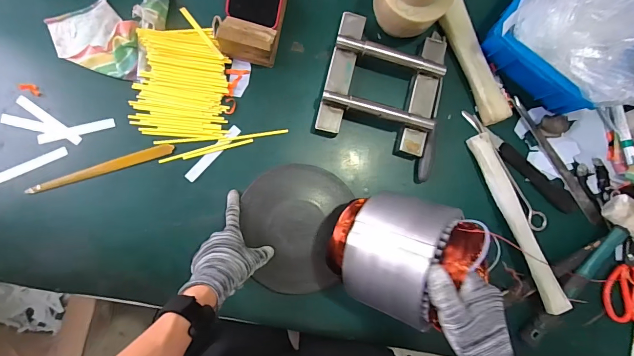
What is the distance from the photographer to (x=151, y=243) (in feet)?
1.693

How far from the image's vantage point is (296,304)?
52.2cm

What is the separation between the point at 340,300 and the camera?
0.526 meters

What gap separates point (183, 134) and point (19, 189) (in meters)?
0.245

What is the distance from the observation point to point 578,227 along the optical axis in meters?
0.579

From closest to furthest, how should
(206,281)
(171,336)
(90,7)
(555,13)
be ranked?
(171,336) < (206,281) < (555,13) < (90,7)

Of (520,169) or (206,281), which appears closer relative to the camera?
(206,281)

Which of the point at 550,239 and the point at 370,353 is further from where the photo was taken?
the point at 550,239

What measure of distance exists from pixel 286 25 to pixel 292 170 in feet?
0.781

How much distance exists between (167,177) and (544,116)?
61.9cm

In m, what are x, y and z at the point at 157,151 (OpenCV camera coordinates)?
(-0.243, -0.041, 0.531)

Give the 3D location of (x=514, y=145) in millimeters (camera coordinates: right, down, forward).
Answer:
(332, -55, 591)

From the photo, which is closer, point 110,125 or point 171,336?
point 171,336

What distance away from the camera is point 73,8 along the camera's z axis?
21.10 inches

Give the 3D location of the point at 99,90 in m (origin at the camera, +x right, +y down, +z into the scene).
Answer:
(-0.329, -0.132, 0.523)

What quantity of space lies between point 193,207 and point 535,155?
56.4 cm

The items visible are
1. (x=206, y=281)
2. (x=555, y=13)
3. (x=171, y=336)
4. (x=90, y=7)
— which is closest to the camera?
(x=171, y=336)

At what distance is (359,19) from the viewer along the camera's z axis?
0.559 metres

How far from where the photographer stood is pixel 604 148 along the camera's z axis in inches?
23.46

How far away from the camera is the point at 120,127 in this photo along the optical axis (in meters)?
0.527

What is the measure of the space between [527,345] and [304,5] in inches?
25.46

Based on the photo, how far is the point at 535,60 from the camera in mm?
521

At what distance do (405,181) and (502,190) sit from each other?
0.153 meters
